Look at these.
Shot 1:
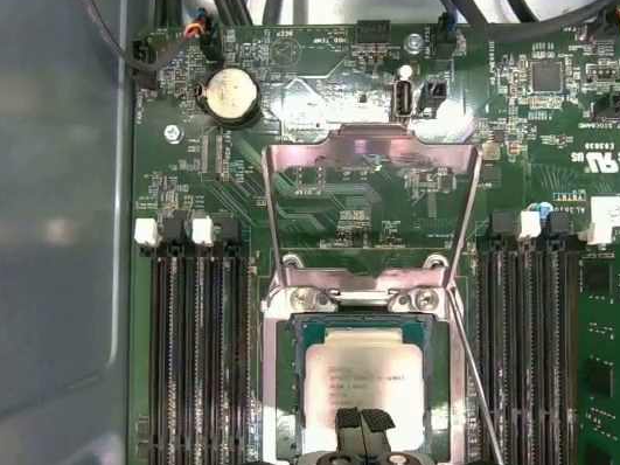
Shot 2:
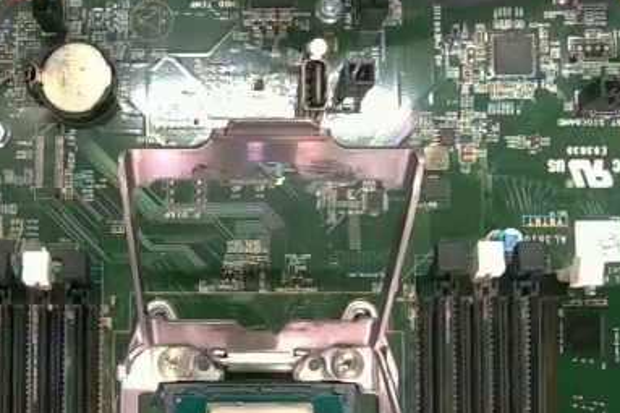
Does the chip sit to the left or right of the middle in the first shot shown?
Right.
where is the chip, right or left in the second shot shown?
Right.
